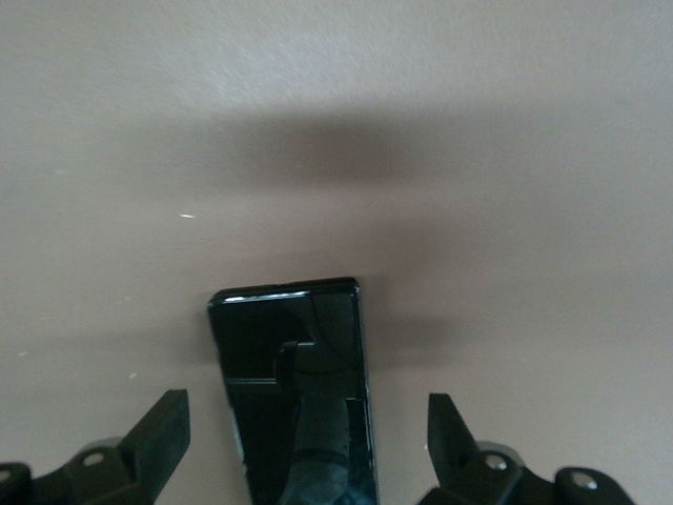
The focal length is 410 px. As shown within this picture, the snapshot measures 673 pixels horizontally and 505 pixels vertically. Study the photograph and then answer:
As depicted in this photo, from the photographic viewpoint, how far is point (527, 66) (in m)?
0.163

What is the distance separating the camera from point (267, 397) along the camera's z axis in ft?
0.671

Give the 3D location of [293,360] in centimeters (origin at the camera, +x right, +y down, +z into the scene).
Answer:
(-2.2, 5.2, 19.8)

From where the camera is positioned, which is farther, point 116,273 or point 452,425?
point 116,273

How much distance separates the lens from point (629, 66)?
16.4 cm

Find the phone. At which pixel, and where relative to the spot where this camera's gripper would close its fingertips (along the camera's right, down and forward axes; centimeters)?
[263,357], offset (-2.6, -1.0, 3.3)

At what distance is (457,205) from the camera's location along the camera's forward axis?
0.597ft

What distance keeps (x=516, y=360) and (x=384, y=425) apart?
0.259ft

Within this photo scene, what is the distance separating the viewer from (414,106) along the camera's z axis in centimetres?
16.8

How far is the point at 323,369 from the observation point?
0.200 m

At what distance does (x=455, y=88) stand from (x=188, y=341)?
170mm

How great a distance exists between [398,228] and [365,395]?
8.6cm

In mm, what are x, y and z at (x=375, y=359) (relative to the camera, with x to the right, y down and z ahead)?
(19, 54, 209)

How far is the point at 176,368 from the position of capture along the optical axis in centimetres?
20.9

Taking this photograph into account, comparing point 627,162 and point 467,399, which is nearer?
point 627,162

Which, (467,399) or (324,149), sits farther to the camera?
(467,399)

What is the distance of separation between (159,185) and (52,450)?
0.168 metres

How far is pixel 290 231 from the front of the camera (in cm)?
18.5
